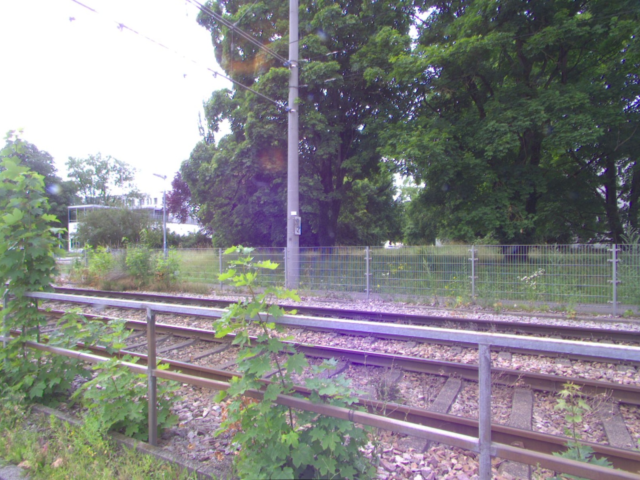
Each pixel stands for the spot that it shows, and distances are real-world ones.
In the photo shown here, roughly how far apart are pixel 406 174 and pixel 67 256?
10.4m

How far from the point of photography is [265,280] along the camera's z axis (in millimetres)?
14794

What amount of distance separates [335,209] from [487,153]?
9.82 metres

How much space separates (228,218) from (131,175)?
68.9 metres

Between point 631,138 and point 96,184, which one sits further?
point 96,184

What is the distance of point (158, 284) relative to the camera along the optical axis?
42.7 ft

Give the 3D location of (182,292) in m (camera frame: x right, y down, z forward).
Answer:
(-4.54, 1.66, 12.65)

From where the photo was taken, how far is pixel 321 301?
1052cm

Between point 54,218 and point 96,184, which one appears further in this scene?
point 96,184

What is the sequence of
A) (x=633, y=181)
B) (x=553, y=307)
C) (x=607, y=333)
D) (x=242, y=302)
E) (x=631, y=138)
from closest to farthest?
(x=607, y=333)
(x=553, y=307)
(x=242, y=302)
(x=631, y=138)
(x=633, y=181)

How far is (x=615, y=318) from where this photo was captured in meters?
7.91

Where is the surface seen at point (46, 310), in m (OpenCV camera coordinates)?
(-2.62, 0.65, 3.60)

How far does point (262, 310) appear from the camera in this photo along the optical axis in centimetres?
928

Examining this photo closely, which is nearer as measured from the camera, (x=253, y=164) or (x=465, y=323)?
(x=465, y=323)

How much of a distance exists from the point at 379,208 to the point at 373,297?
38856mm

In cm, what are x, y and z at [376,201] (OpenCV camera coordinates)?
(666, -446, 4732)

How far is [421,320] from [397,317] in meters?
0.46

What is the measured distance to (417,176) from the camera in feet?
40.2

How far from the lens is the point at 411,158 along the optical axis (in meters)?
12.4

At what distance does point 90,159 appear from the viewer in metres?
69.4

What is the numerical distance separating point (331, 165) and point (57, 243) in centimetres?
1962

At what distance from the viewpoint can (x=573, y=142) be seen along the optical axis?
1108 centimetres

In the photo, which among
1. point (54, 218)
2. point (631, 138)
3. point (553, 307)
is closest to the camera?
point (54, 218)
